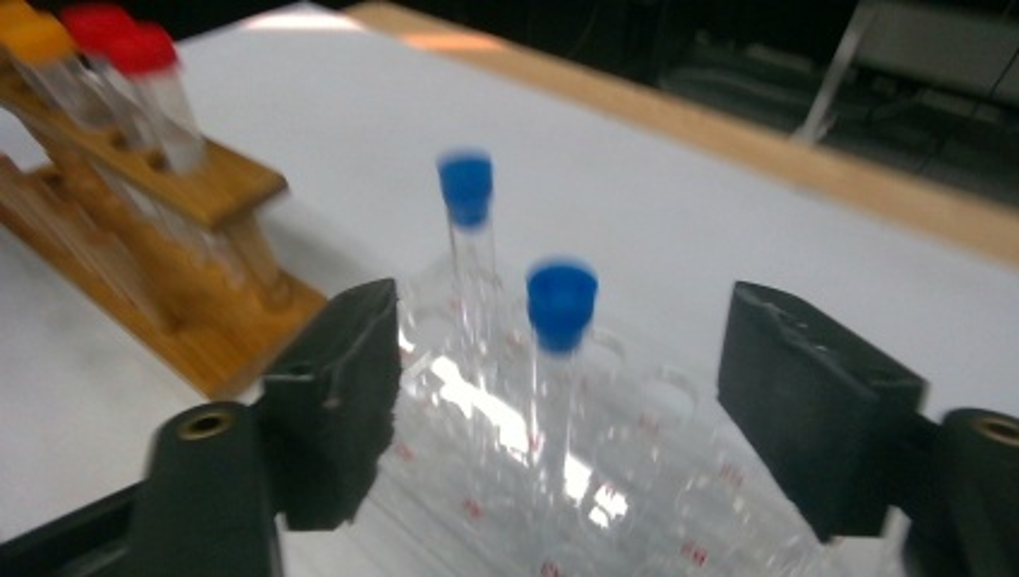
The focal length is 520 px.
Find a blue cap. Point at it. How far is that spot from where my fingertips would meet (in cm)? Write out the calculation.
Where the fingertips would meet: at (550, 318), depth ~ 11.2 cm
Blue cap: at (561, 282), depth ~ 12.0 cm
Forward = object depth - fingertip depth = 12.0 - 11.2 = 0.8 cm
Right of the fingertips ~ 0.3 cm
Down from the fingertips ~ -0.8 cm
Total distance = sqrt(forward**2 + right**2 + down**2) = sqrt(0.8**2 + 0.3**2 + (-0.8)**2) = 1.2 cm
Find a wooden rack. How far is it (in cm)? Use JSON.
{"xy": [171, 263], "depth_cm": 27.2}
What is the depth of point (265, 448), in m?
0.07
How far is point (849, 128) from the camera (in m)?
1.62
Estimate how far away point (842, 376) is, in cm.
6.7
